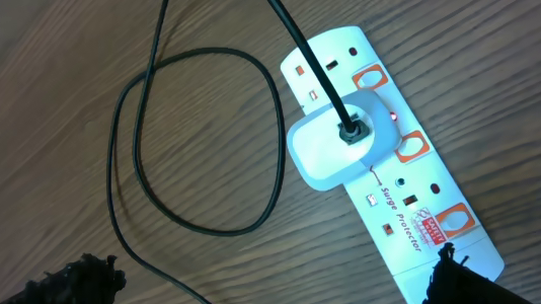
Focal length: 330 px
Question: 10 inches: is the socket @ (405, 215) farther than that from the camera? Return a boolean.
Answer: False

Question: At what distance from the camera does the spot at (190, 78) appear?
Answer: Depth: 12.7 inches.

Question: Need the farther of the spot at (280, 237) and the white plug @ (332, 147) from the camera.
Answer: The farther one is the spot at (280, 237).

Question: Work out how far the spot at (279, 219) is from the camera's viewpoint.
Answer: 11.2 inches, roughly.

